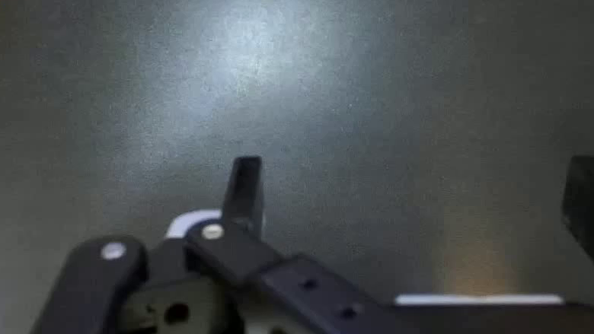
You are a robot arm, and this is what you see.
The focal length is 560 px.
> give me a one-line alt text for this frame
Blurry wrist-camera view of black gripper parts in front of a mostly bare grey surface.
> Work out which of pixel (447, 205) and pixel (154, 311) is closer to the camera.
pixel (154, 311)
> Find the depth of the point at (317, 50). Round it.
43 cm
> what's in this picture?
Black jointed gripper parts sit along the bottom edge with bits of something white partly hidden behind them, against a plain dark grey surface with a soft glare near the top.
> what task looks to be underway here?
Can't tell, no clear task visible
